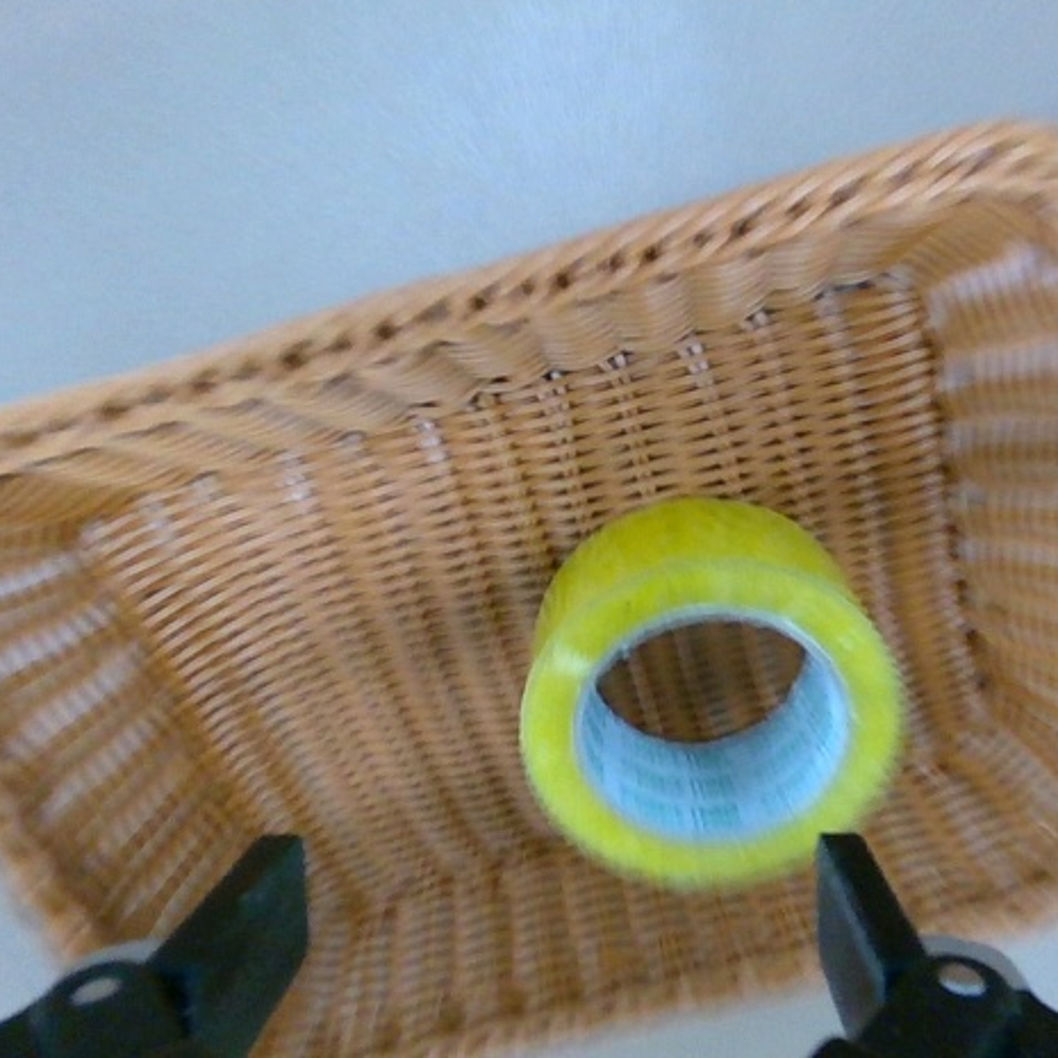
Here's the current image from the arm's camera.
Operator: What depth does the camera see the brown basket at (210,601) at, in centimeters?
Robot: Approximately 29.0 centimeters
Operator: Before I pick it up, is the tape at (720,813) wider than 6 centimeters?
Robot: Yes
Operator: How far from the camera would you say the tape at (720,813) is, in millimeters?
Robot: Approximately 280 millimeters
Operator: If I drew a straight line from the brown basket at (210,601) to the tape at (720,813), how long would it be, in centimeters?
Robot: Approximately 18.0 centimeters
